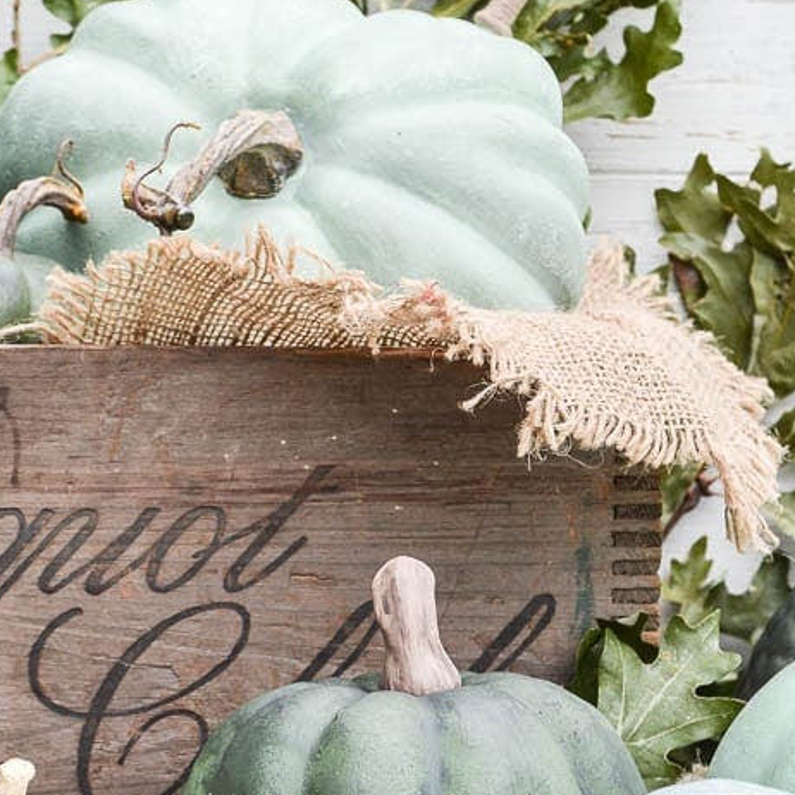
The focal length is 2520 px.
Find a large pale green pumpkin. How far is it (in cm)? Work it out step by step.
Position in the image: (358, 117)
Edge pixels: (23, 81), (585, 184)
Span in the image = sqrt((585 - 23)**2 + (184 - 81)**2) = 571 px
True span ~ 22.9 cm
Depth = focal length * true span / span in the image = 2520 * 22.9 / 571 = 101.1 cm
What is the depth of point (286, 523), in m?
0.96
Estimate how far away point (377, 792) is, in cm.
82.2
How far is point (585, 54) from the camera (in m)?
1.22
